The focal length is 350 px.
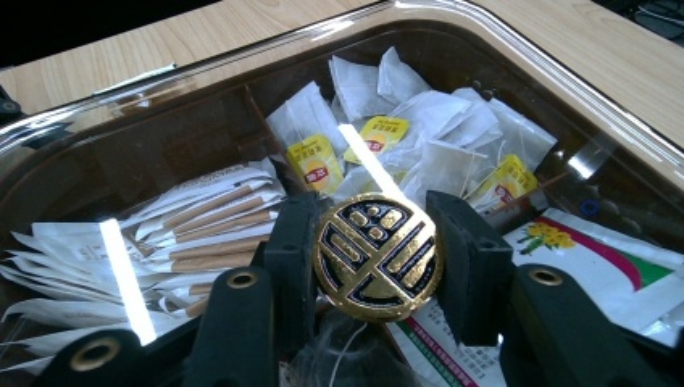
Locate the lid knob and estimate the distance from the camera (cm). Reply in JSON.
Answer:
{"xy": [376, 257], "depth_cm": 8.6}

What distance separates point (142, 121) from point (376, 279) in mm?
148

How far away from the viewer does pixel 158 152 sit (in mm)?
184

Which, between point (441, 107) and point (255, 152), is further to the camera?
point (255, 152)

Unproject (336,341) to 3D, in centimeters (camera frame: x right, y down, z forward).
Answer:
(-0.1, 4.9, 11.8)

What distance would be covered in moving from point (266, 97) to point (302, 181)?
54 millimetres

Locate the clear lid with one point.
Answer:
(200, 104)

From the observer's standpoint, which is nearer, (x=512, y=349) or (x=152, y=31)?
(x=512, y=349)

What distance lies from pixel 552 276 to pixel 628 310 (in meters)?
0.08

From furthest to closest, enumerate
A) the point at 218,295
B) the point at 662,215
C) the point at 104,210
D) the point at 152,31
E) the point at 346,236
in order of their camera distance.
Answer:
the point at 152,31
the point at 104,210
the point at 662,215
the point at 346,236
the point at 218,295

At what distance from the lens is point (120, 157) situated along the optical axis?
17.5 centimetres

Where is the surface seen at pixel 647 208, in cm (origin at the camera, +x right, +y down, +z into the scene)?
(12.8, 0.6, 14.5)

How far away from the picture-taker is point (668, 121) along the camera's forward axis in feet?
0.79

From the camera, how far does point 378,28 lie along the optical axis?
20.0cm

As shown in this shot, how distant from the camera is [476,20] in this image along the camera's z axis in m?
0.19

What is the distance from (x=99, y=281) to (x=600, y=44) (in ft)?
1.25

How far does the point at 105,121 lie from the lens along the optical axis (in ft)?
0.54

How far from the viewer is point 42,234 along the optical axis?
6.26 inches

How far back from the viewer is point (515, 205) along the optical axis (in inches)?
5.91
